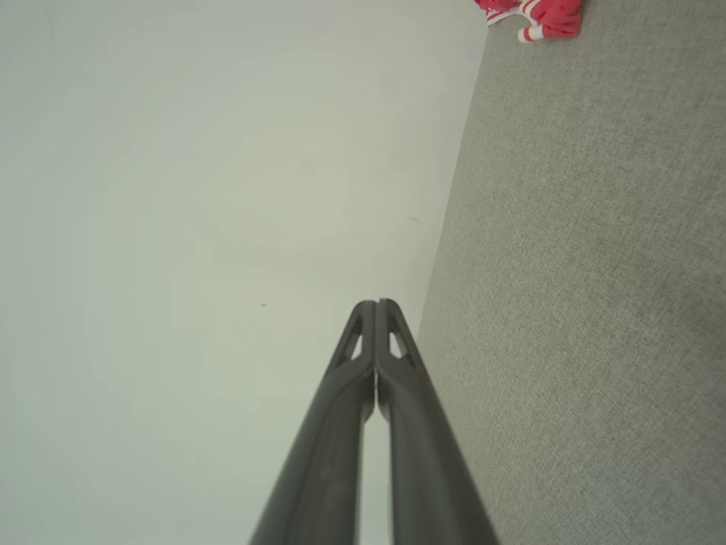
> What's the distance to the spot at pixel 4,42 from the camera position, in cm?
The spot at pixel 4,42 sits about 47.8 cm away.
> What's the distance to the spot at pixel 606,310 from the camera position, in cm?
The spot at pixel 606,310 sits about 16.2 cm away.
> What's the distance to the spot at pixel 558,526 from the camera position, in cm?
The spot at pixel 558,526 sits about 17.3 cm away.
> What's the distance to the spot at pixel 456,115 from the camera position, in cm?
The spot at pixel 456,115 sits about 53.9 cm away.
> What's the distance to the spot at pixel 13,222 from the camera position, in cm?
The spot at pixel 13,222 sits about 55.2 cm away.
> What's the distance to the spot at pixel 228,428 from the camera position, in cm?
The spot at pixel 228,428 sits about 67.8 cm away.
